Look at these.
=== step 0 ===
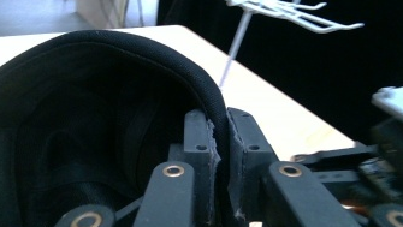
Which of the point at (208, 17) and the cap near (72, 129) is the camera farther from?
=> point at (208, 17)
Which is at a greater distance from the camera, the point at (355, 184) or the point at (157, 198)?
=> point at (355, 184)
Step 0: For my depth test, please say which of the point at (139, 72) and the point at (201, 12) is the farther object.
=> point at (201, 12)
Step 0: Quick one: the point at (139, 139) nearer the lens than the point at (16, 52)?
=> yep
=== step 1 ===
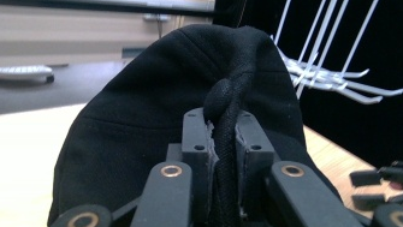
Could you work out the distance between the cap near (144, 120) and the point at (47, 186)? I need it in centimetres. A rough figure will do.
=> 28
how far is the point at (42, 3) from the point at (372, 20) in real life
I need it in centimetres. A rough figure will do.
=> 129
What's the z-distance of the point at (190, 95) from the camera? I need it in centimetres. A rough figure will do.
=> 16
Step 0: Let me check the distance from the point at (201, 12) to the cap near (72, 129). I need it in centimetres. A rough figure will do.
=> 106
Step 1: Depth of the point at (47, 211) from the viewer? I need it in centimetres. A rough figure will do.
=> 31
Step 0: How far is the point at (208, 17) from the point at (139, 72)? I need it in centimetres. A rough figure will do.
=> 102
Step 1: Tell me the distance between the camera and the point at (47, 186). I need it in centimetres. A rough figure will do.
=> 35
